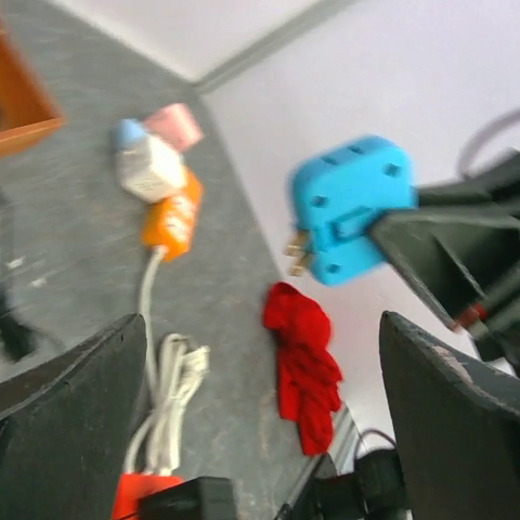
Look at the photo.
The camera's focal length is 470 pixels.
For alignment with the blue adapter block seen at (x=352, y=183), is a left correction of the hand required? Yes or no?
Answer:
No.
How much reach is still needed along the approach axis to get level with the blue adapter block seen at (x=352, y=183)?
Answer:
Looks like 7.5 centimeters.
